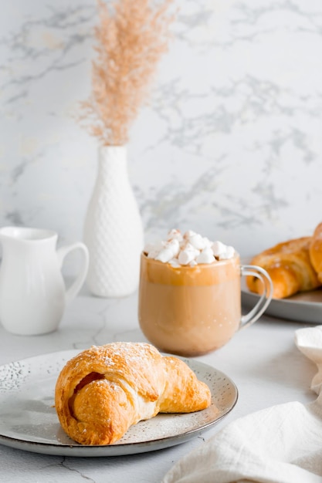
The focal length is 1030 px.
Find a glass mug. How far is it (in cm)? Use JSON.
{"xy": [195, 303], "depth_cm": 87.8}
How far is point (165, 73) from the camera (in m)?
1.127
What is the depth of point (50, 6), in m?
1.105
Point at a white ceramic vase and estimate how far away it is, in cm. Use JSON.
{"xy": [113, 227], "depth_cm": 106.7}
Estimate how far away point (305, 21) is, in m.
1.120
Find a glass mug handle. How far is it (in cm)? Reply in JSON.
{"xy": [263, 296], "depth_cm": 94.9}
